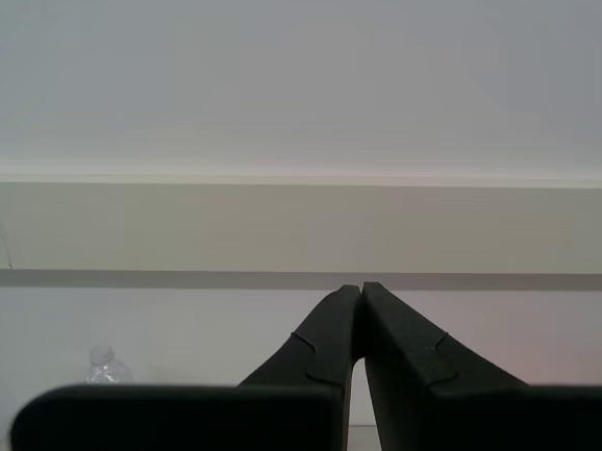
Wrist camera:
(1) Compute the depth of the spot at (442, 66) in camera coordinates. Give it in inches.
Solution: Its depth is about 14.0 inches.
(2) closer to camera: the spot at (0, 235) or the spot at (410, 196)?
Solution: The spot at (410, 196) is in front.
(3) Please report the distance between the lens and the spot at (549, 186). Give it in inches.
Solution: Around 14.6 inches.
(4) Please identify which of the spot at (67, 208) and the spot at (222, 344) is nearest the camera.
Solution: The spot at (67, 208) is the nearer one.
